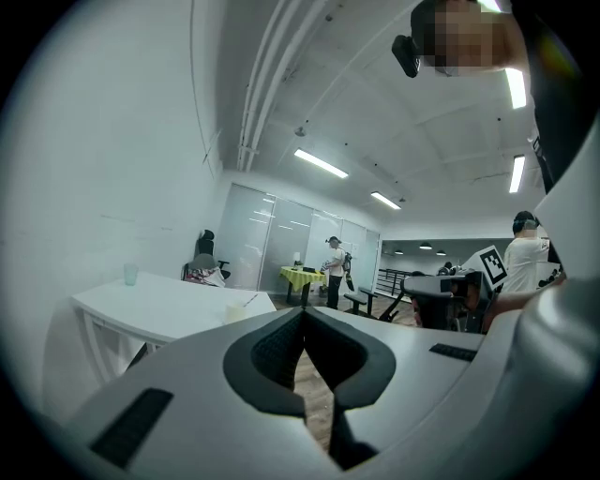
How far away from the viewer does the point at <277, 231> sit (meters)? Digits only. Answer: 3.28
quick check: the point at <257, 205> or the point at <392, 225> closer to cam? Answer: point at <257, 205>
Which sits in front relative to the camera, the point at <312, 191> or the point at <401, 251>? Answer: point at <312, 191>
Judging from the image, how far is the point at <312, 191> from the point at <256, 201> (meters)? Digits only. Answer: 1.53
distance camera the point at <281, 222>
(in meters) Digits only. Answer: 3.32
From this vantage point, how far off is the point at <256, 201> (meters)? Digits only. Answer: 3.08
Quick check: how far is the point at <277, 231> from the point at <401, 251> (meters)? Digits only. Answer: 5.22
Length of the straight line joining the point at <257, 205> and the point at <281, 222> (meters)? Digits only. Answer: 0.69
